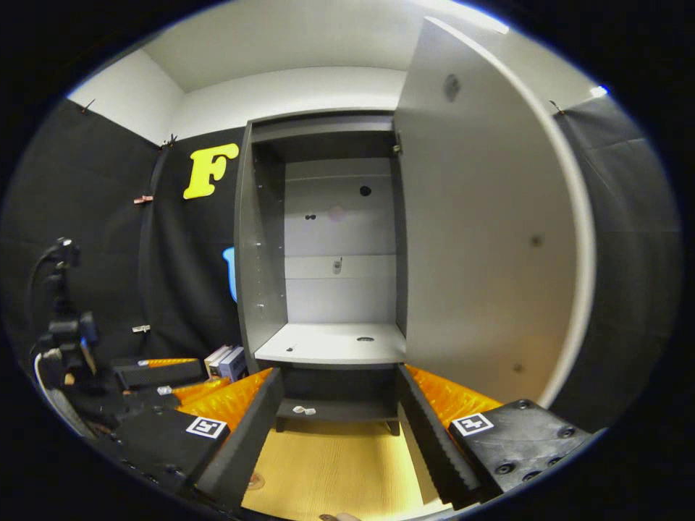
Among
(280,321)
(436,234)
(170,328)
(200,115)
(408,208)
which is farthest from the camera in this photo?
(200,115)

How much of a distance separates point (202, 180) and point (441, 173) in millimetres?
990

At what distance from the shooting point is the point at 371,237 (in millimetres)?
668

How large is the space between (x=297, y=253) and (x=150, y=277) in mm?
726

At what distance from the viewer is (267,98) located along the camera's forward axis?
96.5cm

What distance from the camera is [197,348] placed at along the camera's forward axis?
77.6 centimetres

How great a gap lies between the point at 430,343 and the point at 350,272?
0.390m

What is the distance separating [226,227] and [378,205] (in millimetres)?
583

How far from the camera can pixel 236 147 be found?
852 millimetres

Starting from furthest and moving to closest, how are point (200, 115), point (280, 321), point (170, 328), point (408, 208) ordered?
1. point (200, 115)
2. point (170, 328)
3. point (280, 321)
4. point (408, 208)

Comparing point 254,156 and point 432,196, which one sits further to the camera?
point 254,156

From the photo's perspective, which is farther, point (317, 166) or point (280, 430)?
point (317, 166)

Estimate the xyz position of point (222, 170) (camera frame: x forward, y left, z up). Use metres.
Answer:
(0.839, 0.537, 0.451)

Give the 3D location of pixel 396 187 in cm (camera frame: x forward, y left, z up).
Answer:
(59.9, -13.5, 22.8)

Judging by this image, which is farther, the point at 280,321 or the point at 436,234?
the point at 280,321

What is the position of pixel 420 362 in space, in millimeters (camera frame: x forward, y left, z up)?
(332, -121, -186)

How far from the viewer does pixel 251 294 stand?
1.502 feet

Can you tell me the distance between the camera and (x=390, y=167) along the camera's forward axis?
67.6 cm

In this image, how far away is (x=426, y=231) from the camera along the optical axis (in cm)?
32.6

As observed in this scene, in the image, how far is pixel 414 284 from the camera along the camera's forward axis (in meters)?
0.379

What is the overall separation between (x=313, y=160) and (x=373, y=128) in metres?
0.294

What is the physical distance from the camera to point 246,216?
0.447m

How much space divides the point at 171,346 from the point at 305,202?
2.963 feet
